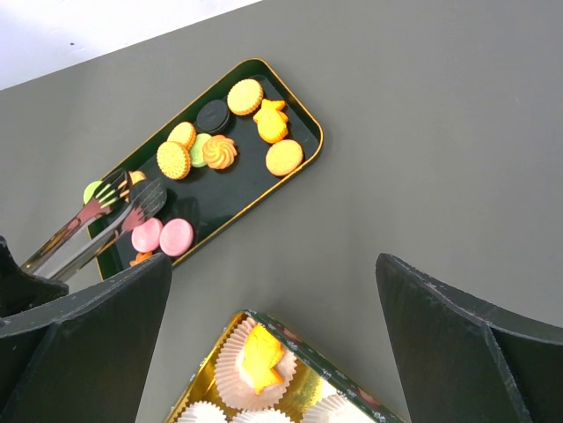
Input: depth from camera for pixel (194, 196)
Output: 16.8 inches from the camera.
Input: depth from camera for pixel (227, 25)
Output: 20.1 inches from the camera.
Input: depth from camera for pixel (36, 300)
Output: 11.2 inches from the camera.
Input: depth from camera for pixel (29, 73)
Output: 26.3 inches from the camera.
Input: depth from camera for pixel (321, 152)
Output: 15.1 inches from the camera.
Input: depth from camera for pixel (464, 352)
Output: 3.1 inches from the camera.
